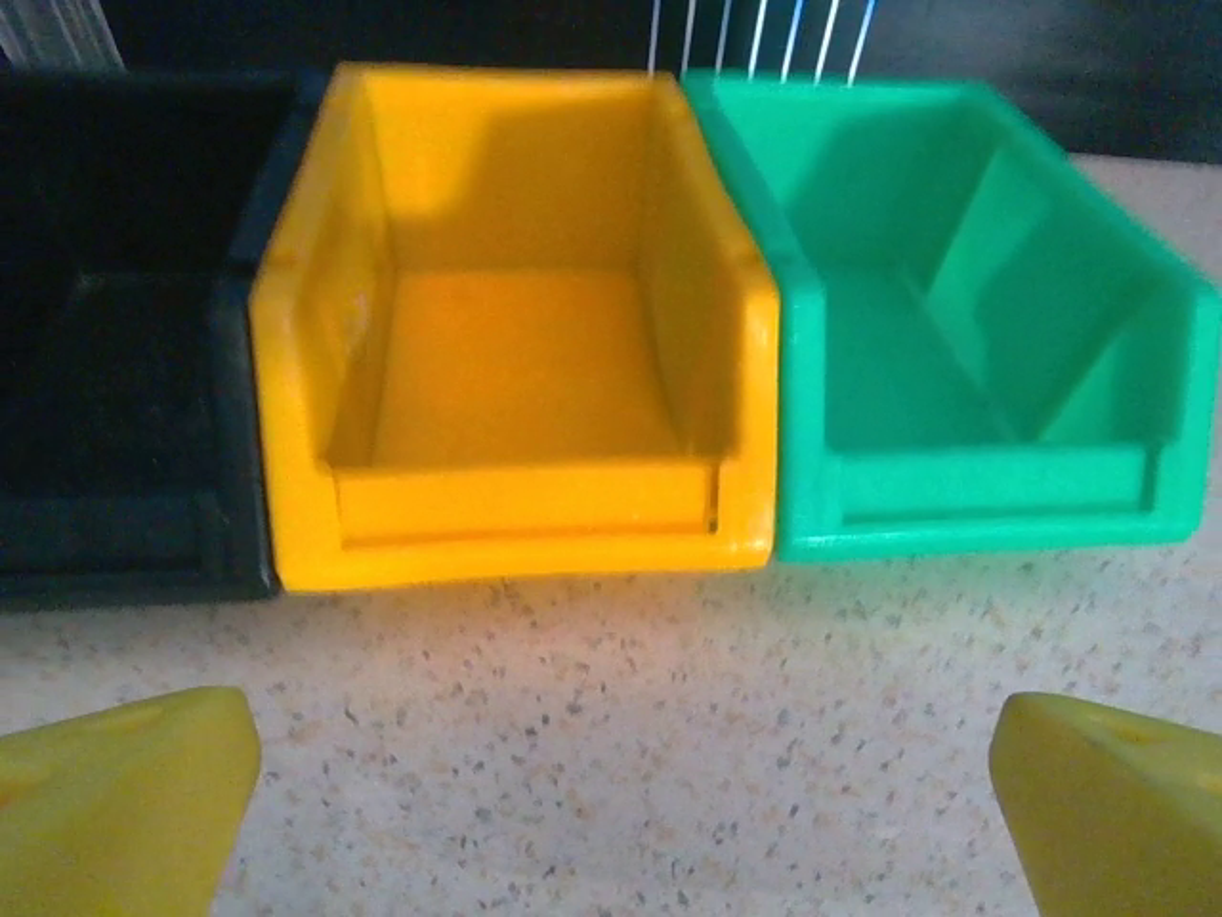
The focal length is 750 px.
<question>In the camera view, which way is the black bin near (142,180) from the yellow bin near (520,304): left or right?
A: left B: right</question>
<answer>A</answer>
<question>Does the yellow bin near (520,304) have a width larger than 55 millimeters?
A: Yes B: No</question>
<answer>A</answer>
